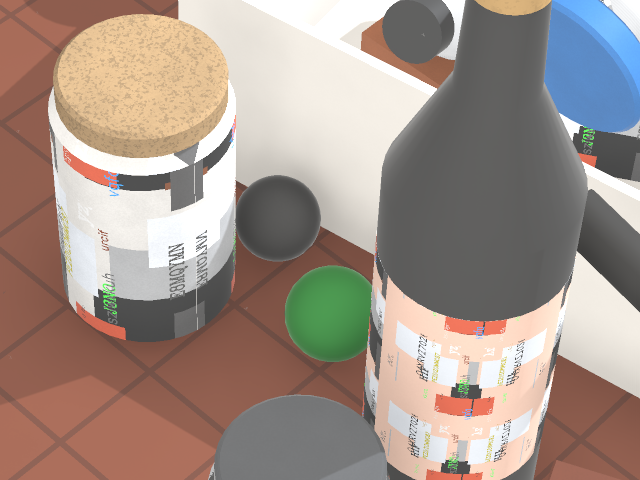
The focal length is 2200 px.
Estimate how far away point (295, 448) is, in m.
0.83
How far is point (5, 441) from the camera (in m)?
0.95
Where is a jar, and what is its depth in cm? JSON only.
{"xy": [144, 176], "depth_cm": 89.6}
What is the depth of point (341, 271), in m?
0.97
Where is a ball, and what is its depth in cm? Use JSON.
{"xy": [329, 313], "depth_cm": 95.4}
